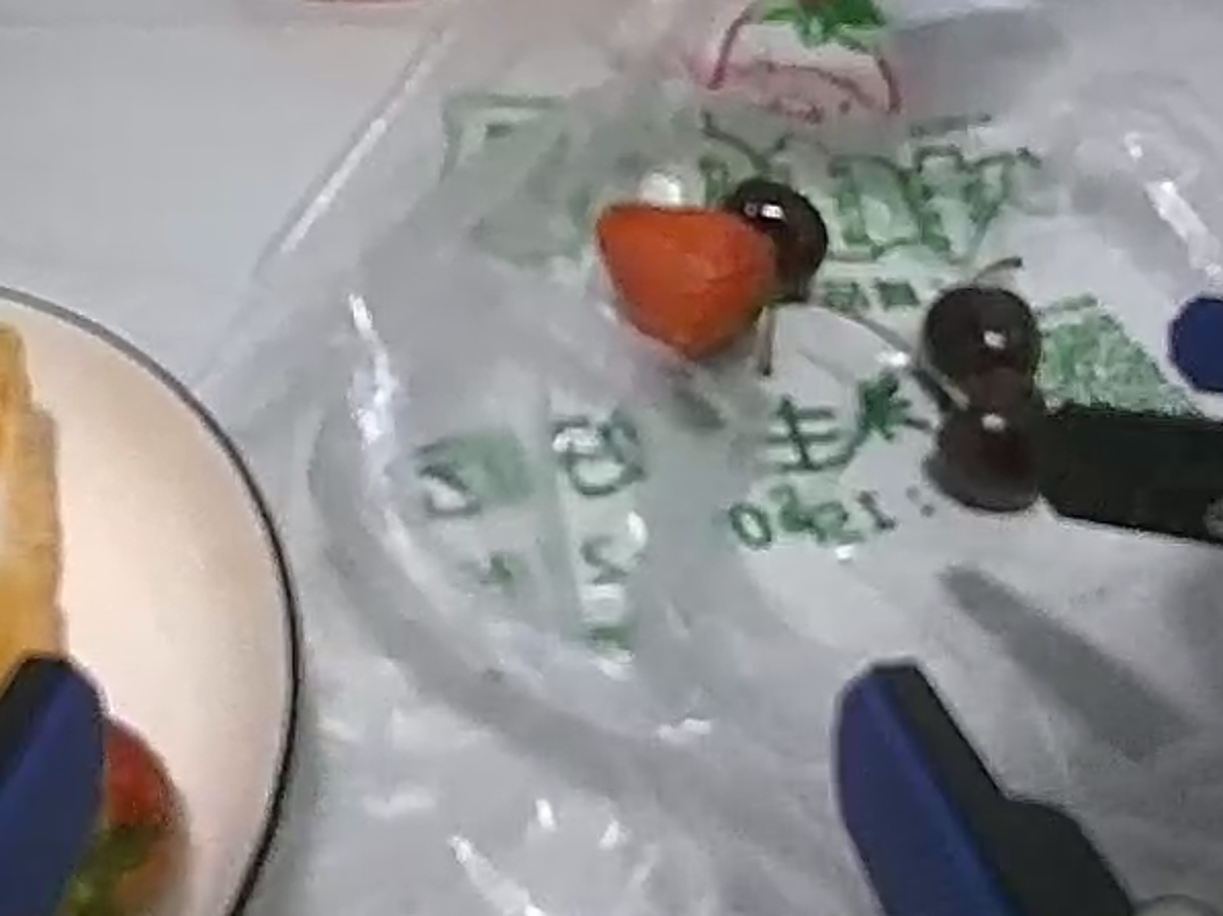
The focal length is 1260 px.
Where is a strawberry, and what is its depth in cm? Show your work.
Position in the image: (690, 275)
Edges: (606, 275), (775, 290)
Span in pixels = √((775 - 606)² + (290 - 275)²) = 170 px
True span ≈ 3.5 cm
Distance from the camera = focal length · true span / span in pixels = 1260 · 3.5 / 170 = 25.9 cm
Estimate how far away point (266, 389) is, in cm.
23.8
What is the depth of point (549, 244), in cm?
27.5
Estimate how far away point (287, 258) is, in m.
0.240
